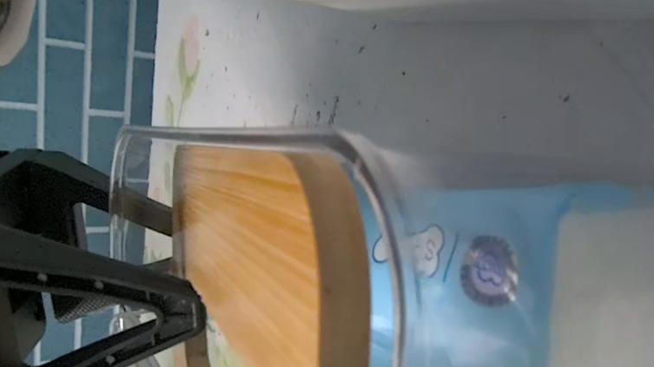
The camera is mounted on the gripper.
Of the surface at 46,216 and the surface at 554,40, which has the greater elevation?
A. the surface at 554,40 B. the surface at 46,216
B.
